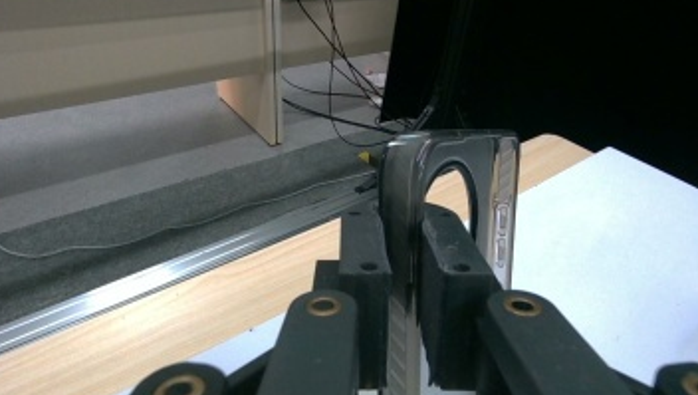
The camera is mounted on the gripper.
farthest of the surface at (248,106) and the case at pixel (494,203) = surface at (248,106)
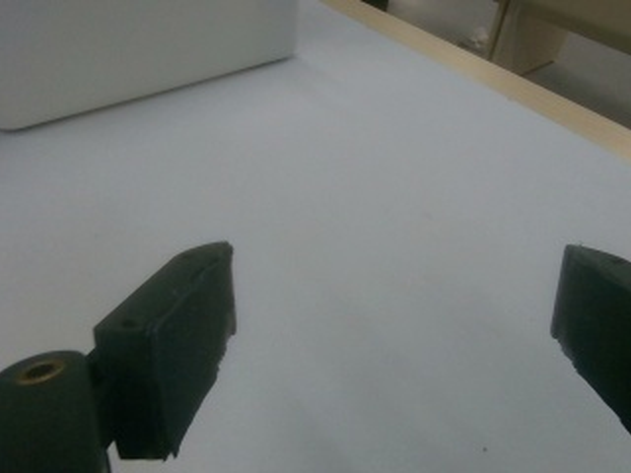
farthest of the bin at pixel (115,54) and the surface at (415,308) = bin at pixel (115,54)
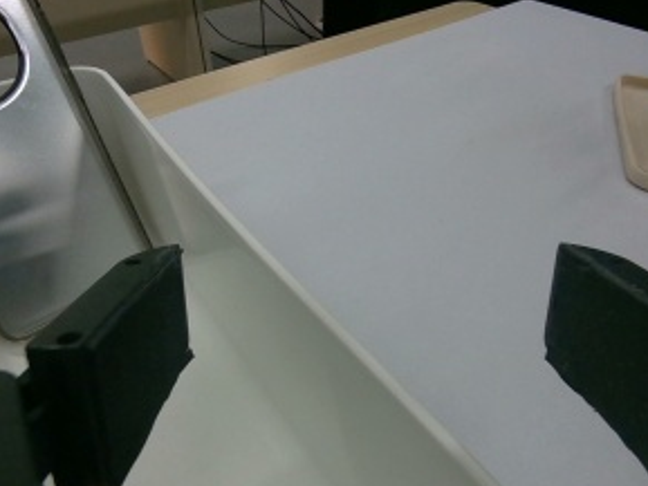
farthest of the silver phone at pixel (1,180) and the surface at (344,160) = surface at (344,160)
